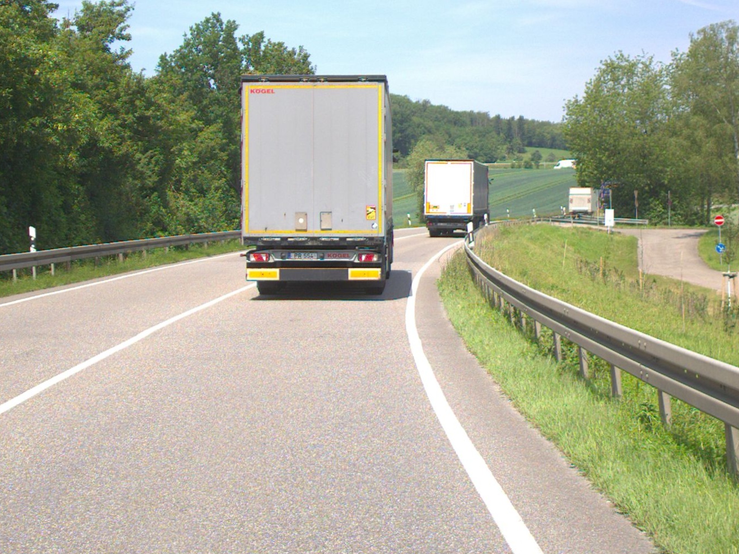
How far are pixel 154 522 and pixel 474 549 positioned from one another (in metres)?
1.69

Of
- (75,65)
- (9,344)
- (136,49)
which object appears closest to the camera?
(9,344)

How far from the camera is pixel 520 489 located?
1066 centimetres

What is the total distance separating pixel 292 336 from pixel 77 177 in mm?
37689

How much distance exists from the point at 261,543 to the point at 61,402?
6861mm

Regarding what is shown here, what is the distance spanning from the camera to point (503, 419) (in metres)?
14.3

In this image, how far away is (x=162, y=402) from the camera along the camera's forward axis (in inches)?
611

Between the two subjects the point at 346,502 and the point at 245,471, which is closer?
the point at 346,502

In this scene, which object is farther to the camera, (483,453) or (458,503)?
(483,453)

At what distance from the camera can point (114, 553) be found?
8.59m

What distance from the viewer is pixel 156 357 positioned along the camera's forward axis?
20.3 meters

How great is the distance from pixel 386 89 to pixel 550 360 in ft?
51.1

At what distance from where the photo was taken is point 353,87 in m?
32.5

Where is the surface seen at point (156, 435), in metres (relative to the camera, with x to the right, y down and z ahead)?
(-1.48, 1.10, 13.23)

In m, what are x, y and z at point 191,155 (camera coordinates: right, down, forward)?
(-7.08, -4.78, 75.30)

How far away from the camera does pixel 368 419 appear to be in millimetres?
14341

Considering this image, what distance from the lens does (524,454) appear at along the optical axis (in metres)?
12.3

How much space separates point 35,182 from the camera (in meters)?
54.0

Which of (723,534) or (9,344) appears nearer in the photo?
(723,534)

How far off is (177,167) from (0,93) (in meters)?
28.6

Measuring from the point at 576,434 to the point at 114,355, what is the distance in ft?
28.2

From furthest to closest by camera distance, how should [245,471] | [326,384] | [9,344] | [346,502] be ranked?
[9,344], [326,384], [245,471], [346,502]

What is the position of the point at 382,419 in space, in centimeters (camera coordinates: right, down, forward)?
(9, 107, 1432)
